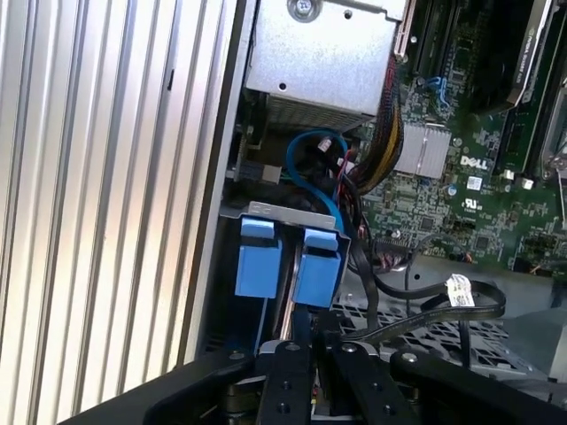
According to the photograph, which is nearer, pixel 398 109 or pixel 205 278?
pixel 205 278

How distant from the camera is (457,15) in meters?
0.296

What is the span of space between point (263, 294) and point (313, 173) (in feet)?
0.342

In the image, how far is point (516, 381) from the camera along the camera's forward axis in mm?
222

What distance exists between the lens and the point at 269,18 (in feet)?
0.504

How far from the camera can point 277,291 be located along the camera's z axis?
190 mm

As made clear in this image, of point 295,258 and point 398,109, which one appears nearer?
point 295,258

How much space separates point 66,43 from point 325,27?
26.2 centimetres

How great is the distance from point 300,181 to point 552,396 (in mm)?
249

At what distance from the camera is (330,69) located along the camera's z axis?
6.23 inches

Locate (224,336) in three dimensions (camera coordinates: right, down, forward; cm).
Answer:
(-4.5, 9.0, 26.1)

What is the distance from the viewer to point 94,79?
30.6 cm

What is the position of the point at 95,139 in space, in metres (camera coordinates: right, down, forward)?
(-0.170, -0.070, 0.312)

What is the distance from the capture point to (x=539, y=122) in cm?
28.8

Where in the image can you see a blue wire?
[291, 159]

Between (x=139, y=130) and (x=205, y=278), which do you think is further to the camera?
(x=139, y=130)

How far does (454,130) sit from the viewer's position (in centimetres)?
31.0

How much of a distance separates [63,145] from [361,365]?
1.055ft
